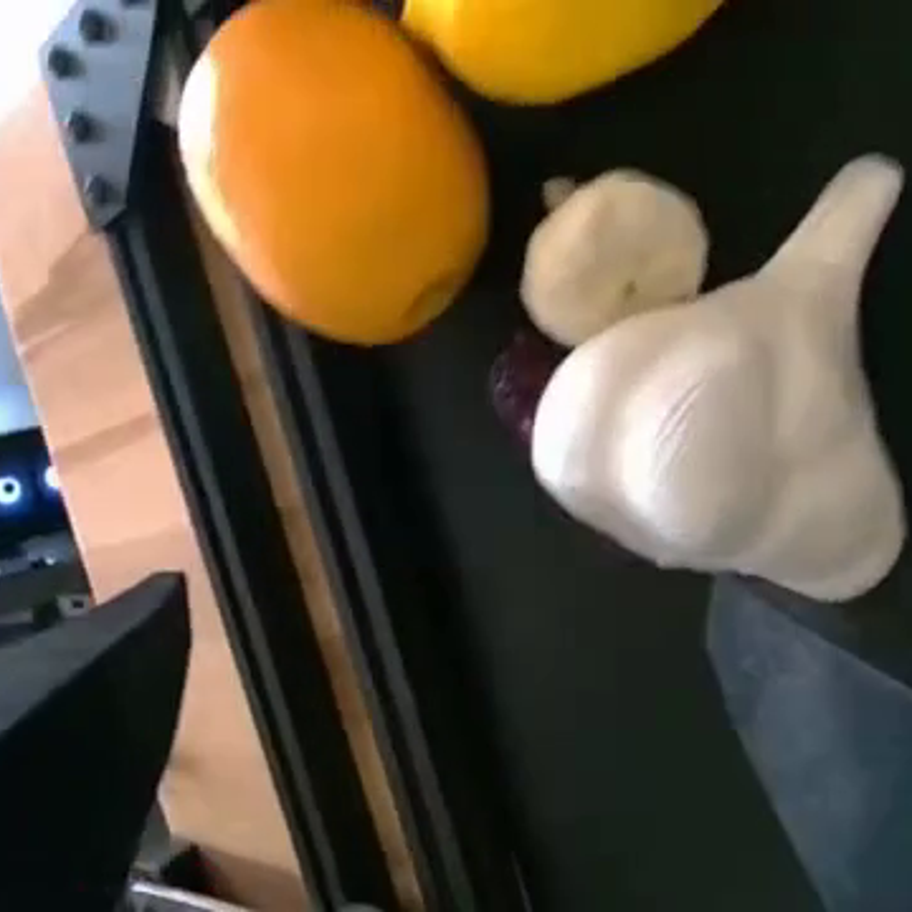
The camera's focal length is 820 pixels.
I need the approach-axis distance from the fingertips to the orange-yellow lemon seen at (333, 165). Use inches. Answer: 2.5 in
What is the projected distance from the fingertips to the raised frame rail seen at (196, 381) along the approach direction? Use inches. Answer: 5.8 in
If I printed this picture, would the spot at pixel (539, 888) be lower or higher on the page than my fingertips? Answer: lower
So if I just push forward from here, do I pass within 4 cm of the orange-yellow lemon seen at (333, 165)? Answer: nope
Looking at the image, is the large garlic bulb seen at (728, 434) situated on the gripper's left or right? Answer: right
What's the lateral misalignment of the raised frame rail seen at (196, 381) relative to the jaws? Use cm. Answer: left 6.7 cm
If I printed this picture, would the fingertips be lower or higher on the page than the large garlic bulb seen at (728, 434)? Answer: lower
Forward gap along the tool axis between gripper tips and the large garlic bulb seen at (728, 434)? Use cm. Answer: 2.1 cm
